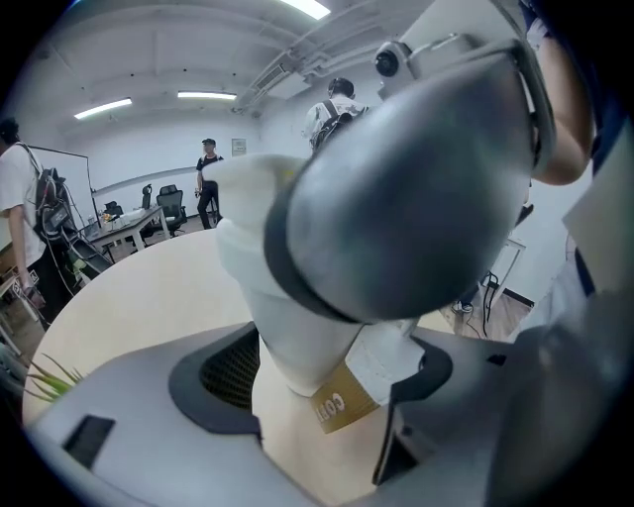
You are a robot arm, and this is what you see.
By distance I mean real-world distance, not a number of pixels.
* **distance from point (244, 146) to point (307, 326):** 5.28 m
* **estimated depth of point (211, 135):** 2.94 m
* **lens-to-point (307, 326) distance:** 0.06 m
